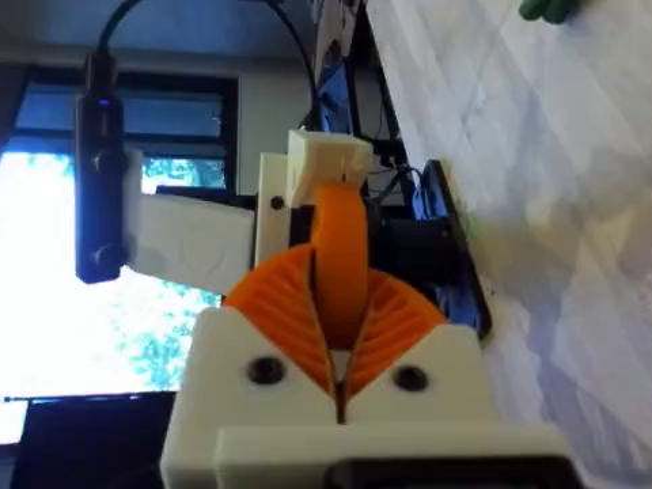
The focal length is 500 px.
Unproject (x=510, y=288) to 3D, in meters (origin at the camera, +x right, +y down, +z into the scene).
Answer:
(0.148, 0.035, 0.398)

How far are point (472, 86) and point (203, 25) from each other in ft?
11.318

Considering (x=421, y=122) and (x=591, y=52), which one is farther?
(x=421, y=122)

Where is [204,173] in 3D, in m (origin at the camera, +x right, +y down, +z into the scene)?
(-0.939, -0.552, 3.839)

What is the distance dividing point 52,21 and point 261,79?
4.843ft

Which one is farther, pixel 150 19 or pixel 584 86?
pixel 150 19

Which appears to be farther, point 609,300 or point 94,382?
point 94,382

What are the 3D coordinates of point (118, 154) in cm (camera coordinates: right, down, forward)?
(-13.5, -5.9, 32.4)

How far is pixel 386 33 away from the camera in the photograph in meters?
0.758

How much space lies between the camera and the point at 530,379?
369 millimetres

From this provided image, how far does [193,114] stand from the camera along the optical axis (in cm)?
391.7

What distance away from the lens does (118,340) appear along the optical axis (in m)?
3.080

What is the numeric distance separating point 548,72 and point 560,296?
159mm

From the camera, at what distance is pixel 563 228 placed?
0.335 meters

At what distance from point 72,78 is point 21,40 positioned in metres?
0.378

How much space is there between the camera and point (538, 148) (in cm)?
36.2

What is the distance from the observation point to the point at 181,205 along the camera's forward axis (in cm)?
32.0

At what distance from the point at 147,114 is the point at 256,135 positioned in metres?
0.863

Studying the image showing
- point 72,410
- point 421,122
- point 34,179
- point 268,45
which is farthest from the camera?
point 268,45

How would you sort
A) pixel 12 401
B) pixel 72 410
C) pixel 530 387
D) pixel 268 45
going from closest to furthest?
pixel 530 387 < pixel 72 410 < pixel 12 401 < pixel 268 45

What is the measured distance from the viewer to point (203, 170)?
3840mm

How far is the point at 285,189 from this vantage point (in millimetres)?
283

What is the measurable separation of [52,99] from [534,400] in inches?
157.99
